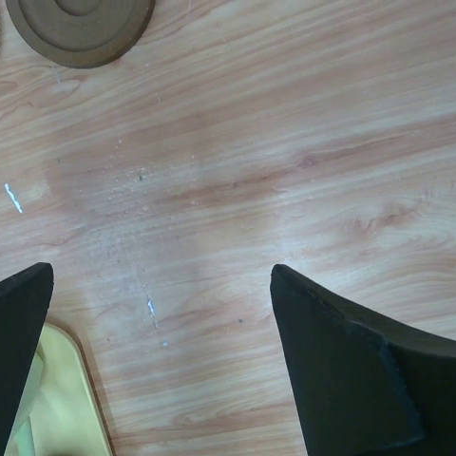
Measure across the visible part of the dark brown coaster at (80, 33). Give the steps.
Actual size ≈ 9.1 cm
Edge pixels: (20, 33), (142, 33)
Size in the image = 142 − 20 = 122 px
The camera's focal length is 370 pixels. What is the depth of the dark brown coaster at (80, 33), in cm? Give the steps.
Depth = focal length × actual size ÷ size in the image = 370 × 9.1 ÷ 122 = 27.6 cm
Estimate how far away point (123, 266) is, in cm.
29.6
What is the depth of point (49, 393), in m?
0.322
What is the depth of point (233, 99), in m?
0.264
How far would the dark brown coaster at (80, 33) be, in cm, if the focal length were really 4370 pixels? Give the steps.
Depth = focal length × actual size ÷ size in the image = 4370 × 9.1 ÷ 122 = 326.0 cm
